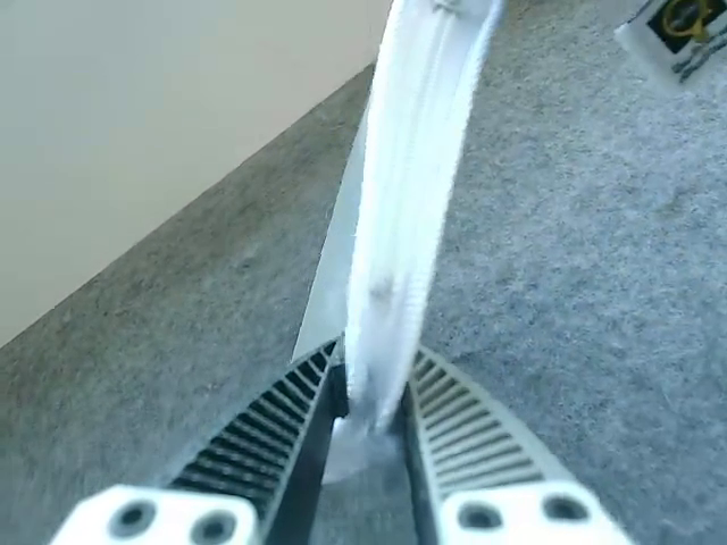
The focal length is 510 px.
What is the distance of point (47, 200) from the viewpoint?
419 mm

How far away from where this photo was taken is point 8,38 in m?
0.357

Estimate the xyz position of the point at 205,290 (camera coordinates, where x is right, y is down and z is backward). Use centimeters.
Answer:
(-11.8, 1.3, -38.0)

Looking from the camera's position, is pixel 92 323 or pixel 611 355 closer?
pixel 611 355

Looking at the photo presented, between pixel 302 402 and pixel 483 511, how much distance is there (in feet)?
0.143

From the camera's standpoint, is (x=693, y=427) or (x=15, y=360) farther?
(x=15, y=360)

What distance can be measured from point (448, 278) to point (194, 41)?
0.985 ft

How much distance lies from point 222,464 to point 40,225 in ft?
1.386

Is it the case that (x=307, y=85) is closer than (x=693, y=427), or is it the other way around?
(x=693, y=427)

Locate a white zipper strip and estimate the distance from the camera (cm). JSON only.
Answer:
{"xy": [415, 170], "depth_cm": 10.0}

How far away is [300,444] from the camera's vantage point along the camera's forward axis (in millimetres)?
92

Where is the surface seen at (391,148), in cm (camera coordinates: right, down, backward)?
(0.5, -2.5, -10.1)

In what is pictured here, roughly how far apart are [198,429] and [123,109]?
10.76 inches

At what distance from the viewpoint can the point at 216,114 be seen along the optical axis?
463 mm

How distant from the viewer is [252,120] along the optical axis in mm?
483

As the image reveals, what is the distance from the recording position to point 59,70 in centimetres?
38.4

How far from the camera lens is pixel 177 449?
29.9 cm

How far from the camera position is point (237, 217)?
425 millimetres
